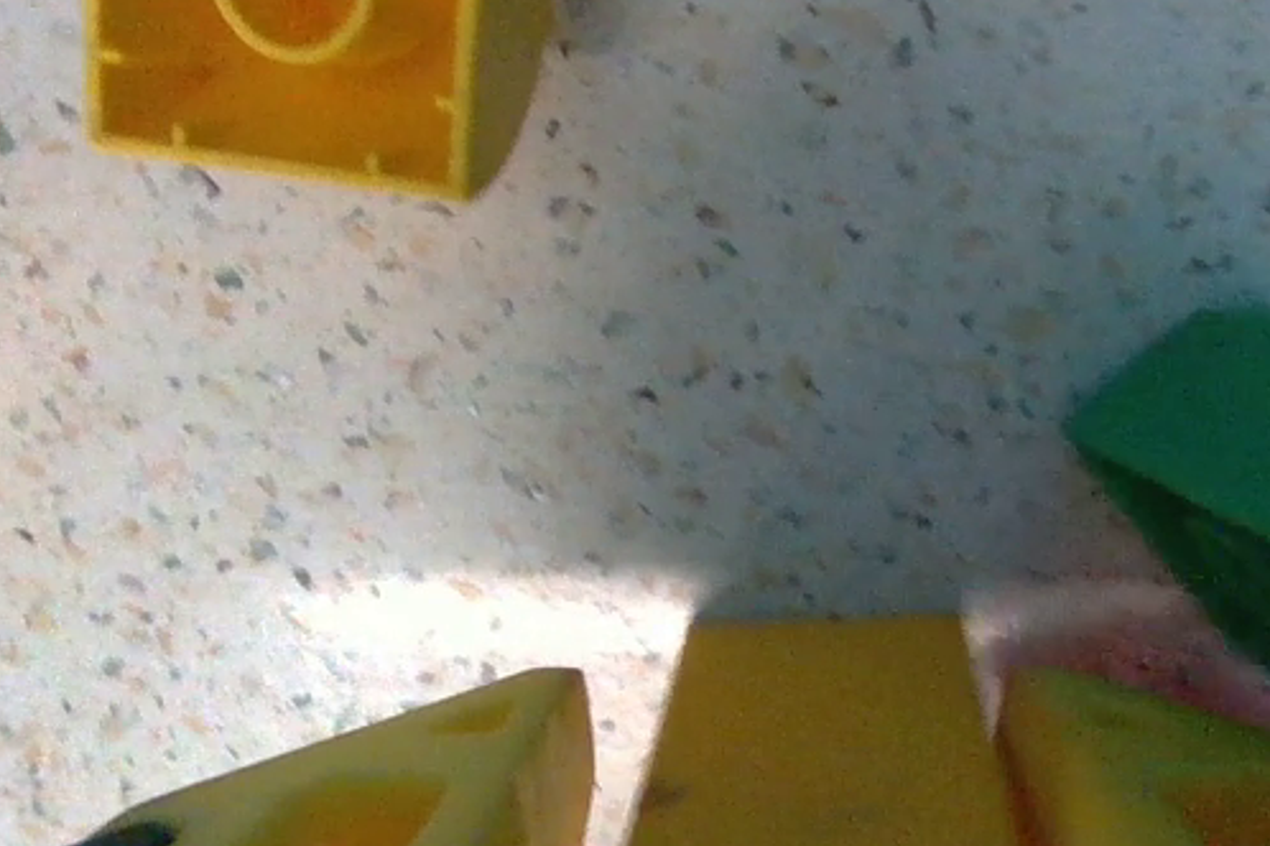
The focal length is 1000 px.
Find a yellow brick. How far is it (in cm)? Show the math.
Location: (814, 798)
Endpoints: (646, 783), (1006, 783)
Size in the image = 1006 - 646 = 360 px
Physical size: about 2.9 cm
Distance from the camera = focal length * physical size / size in the image = 1000 * 2.9 / 360 = 8.1 cm
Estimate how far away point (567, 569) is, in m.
0.112
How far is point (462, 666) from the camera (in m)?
0.117
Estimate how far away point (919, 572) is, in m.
0.110
